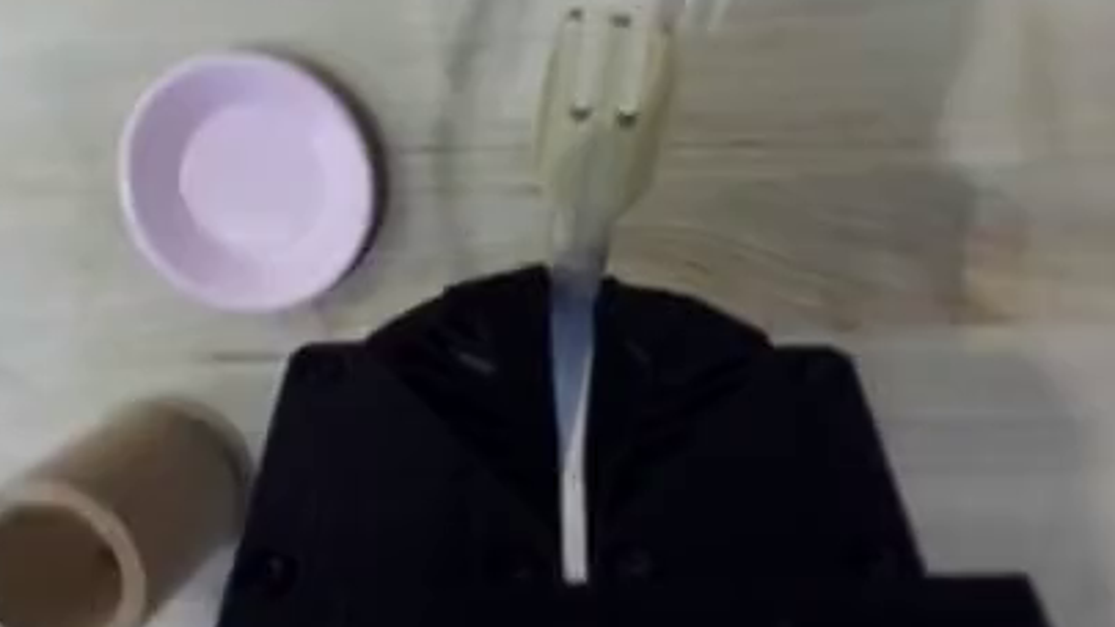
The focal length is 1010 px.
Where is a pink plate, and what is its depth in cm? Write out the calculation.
Location: (243, 152)
Opposite edges: (247, 56), (247, 309)
Apparent size = 309 − 56 = 253 px
True size ≈ 7.7 cm
Depth = focal length × true size / apparent size = 1010 × 7.7 / 253 = 30.7 cm
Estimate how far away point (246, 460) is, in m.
0.327
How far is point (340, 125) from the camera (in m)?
0.292
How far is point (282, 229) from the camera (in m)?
0.307
